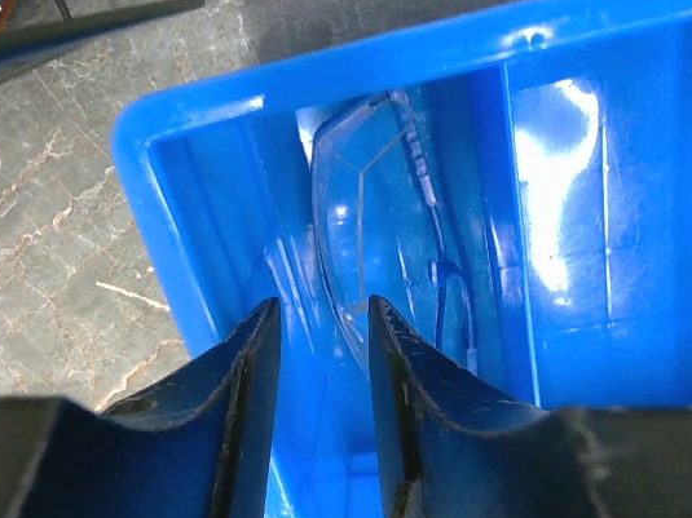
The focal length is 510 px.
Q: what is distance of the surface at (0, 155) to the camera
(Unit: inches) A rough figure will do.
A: From the lens, the surface at (0, 155) is about 8in away.
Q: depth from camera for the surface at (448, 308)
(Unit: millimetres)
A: The range from the camera to the surface at (448, 308) is 216mm.
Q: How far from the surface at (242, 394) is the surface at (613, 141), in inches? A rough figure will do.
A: Between the surface at (613, 141) and the surface at (242, 394), the distance is 6in.
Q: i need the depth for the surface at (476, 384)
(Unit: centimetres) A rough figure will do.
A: In camera coordinates, the surface at (476, 384) has a depth of 9cm.
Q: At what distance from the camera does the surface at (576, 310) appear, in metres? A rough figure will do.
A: The surface at (576, 310) sits 0.21m from the camera.
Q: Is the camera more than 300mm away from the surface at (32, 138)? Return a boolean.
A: False
